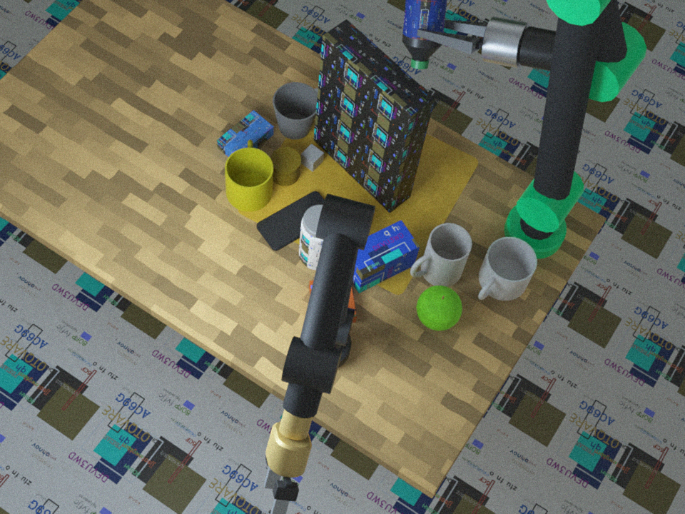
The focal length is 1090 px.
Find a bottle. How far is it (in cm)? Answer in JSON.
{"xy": [424, 20], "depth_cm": 178.2}
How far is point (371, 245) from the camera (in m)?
1.959
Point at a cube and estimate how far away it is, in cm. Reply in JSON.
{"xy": [312, 158], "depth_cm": 209.1}
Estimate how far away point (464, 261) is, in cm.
195.4
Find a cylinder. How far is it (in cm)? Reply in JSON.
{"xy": [285, 165], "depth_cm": 205.9}
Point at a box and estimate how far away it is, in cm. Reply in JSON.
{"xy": [245, 133], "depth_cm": 210.8}
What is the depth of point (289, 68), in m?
2.224
